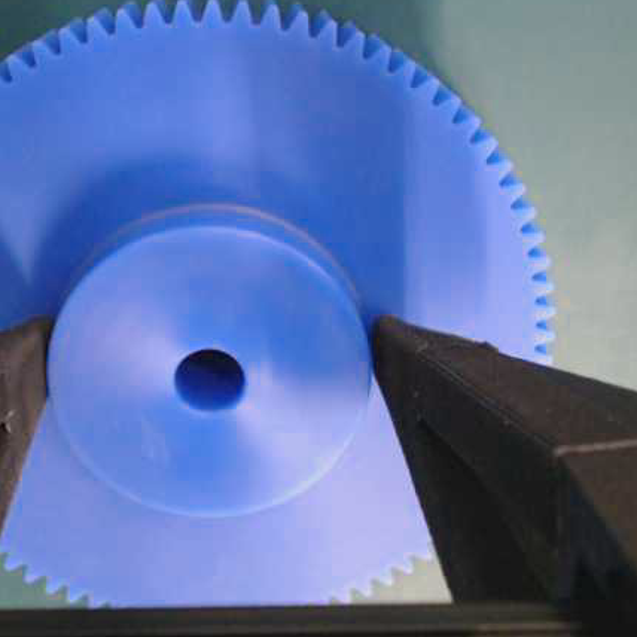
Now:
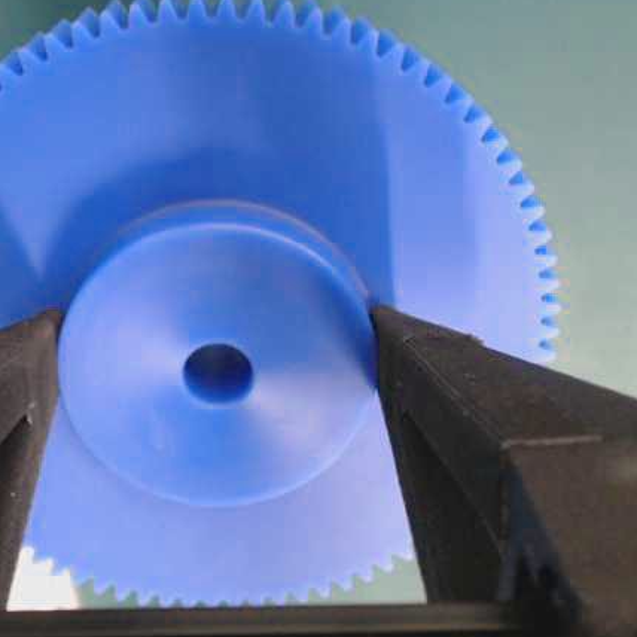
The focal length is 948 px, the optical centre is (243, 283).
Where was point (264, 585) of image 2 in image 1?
out of view
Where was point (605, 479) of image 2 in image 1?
on the gripper
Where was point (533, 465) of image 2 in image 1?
on the gripper
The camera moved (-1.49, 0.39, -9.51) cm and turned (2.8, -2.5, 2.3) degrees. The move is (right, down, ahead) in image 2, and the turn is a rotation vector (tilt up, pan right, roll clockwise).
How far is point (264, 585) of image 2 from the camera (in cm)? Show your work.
In image 1: out of view, so can't triangulate
Depth: about 19.0 cm
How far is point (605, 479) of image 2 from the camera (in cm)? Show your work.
In image 1: it moves with the camera, so can't triangulate
Depth: about 9.0 cm
